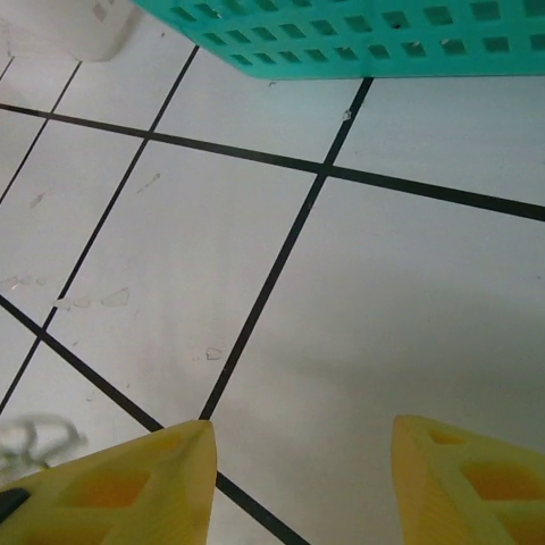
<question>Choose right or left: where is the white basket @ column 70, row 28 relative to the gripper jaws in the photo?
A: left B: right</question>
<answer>A</answer>
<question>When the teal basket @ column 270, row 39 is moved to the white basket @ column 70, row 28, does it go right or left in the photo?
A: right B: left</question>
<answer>B</answer>
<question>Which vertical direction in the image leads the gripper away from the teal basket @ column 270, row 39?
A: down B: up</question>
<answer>A</answer>
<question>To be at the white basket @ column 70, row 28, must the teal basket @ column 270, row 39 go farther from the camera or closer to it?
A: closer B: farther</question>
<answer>B</answer>
